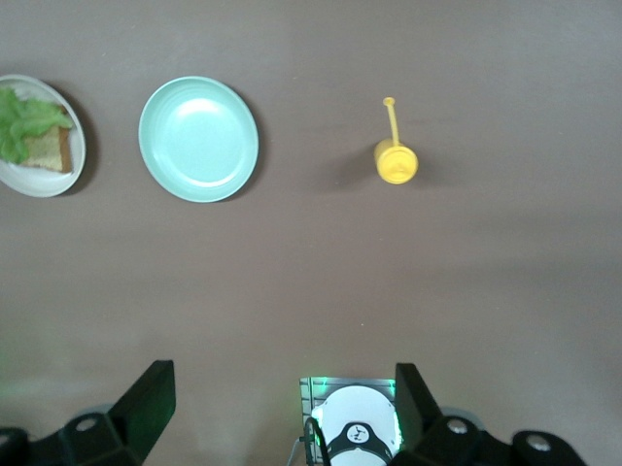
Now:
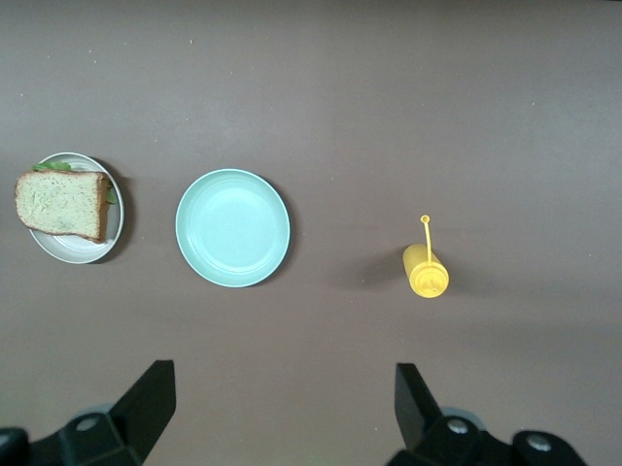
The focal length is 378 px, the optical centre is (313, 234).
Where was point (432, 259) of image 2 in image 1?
[399, 144]
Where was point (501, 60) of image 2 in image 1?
out of view
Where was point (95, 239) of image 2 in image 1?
[60, 170]
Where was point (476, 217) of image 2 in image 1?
[446, 104]
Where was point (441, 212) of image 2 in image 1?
[410, 103]
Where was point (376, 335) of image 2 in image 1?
[354, 235]
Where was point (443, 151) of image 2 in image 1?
[408, 35]
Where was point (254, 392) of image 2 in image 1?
[242, 303]
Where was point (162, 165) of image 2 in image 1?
[116, 81]
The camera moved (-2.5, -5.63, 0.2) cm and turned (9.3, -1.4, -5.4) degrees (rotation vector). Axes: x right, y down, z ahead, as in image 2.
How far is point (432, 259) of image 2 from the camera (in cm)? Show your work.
Same point in image 1: (399, 144)
Lens distortion: small
Corrected for the turn = (399, 144) rotated by (-9.3, 1.4, 5.4) degrees = (412, 215)
Disparity in y = 215 - 259 = -44 px
Pixels from centre = 215 - 234 = -19 px
Depth = (focal length · move down - pixels from centre · move ahead) / disparity = (378 · (-5.63) - (-19) · 0.2) / (-44) = (-2128.14 - (-3.8)) / (-44) = -2124.34 / (-44) = 48.3 cm
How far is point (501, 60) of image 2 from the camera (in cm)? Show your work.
Same point in image 1: out of view, so can't triangulate
Depth by eye ≈ 54.6 cm
